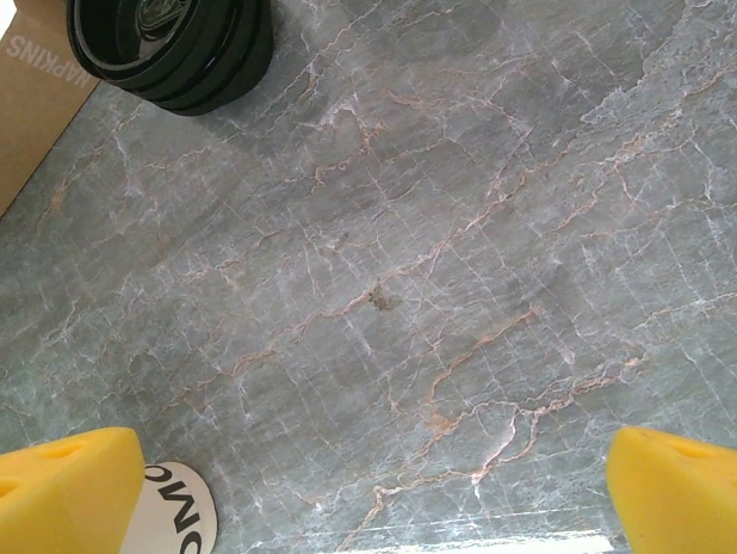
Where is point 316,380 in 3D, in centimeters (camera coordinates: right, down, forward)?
(-2.7, 5.3, 24.0)

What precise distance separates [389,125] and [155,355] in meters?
0.19

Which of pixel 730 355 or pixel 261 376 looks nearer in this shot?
pixel 730 355

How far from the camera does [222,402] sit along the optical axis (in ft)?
0.85

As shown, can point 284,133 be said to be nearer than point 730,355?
No

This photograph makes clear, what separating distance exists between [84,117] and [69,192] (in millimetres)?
50

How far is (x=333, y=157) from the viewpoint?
0.793ft

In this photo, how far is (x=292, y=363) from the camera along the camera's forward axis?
245 millimetres

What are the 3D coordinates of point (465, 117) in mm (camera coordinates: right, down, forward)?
(46, -75, 219)

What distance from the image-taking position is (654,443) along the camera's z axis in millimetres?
80

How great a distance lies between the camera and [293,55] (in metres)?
0.25

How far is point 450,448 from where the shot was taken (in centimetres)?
21.5

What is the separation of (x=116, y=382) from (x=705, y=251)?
316 millimetres

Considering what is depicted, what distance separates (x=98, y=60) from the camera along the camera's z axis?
0.728ft

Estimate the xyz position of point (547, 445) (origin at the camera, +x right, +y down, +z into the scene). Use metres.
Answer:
(0.078, 0.073, 0.201)

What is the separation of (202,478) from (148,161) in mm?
189

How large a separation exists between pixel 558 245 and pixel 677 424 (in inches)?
3.37

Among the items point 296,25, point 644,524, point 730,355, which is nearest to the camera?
point 644,524

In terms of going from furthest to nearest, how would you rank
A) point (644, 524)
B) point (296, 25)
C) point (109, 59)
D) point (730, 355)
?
point (296, 25)
point (109, 59)
point (730, 355)
point (644, 524)

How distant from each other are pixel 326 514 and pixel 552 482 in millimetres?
111

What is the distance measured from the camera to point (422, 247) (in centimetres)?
22.4

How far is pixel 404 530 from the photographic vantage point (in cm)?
22.1

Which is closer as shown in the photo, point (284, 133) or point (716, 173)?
point (716, 173)
